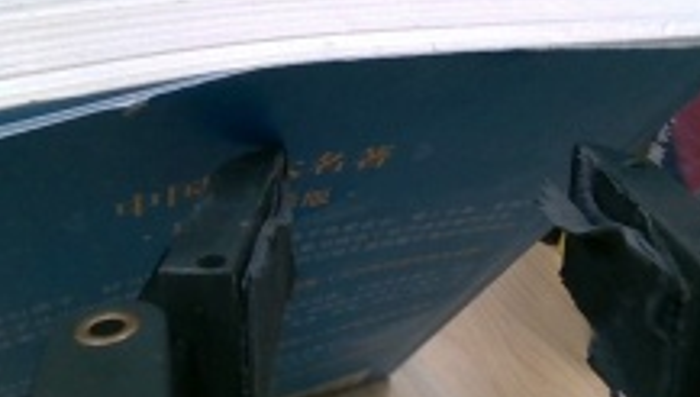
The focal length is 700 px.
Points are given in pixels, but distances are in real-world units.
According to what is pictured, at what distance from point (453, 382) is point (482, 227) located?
148mm

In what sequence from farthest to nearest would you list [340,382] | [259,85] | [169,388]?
[340,382] → [259,85] → [169,388]

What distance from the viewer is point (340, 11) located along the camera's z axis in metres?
0.09

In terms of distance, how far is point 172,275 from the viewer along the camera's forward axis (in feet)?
0.23

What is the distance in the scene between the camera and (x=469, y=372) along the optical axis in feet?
1.06

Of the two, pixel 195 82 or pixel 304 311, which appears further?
pixel 304 311

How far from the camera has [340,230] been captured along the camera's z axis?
6.41 inches

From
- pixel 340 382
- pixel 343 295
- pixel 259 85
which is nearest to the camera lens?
pixel 259 85

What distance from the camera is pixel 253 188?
8.4 centimetres

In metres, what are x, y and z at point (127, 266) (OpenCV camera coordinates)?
(-0.038, 0.012, 0.123)

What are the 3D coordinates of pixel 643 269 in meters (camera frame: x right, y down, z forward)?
(0.033, 0.008, 0.079)

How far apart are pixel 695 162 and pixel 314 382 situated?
179 mm

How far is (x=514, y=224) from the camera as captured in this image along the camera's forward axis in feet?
0.65

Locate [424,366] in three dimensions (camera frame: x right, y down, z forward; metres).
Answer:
(0.034, 0.076, 0.325)

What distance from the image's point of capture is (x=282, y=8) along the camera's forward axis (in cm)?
8.4

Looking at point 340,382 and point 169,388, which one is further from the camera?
point 340,382

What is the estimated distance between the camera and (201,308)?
0.07 m

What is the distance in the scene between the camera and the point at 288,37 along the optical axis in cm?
8.2

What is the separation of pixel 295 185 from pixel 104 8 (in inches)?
2.42

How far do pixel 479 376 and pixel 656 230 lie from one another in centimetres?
25.7

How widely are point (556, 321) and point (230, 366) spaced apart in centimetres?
30.6

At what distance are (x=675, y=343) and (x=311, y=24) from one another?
5.4cm
